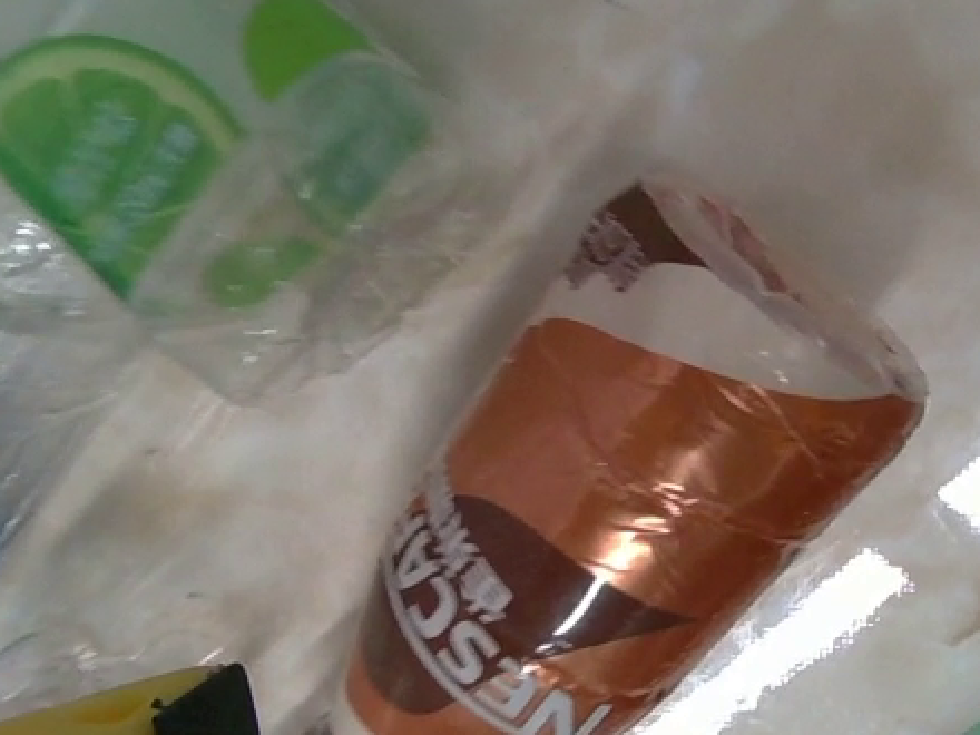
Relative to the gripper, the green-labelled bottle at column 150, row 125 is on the left.
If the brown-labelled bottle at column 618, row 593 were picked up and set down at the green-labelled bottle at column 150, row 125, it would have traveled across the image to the left.
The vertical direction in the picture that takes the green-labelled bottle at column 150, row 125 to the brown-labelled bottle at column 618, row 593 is down.
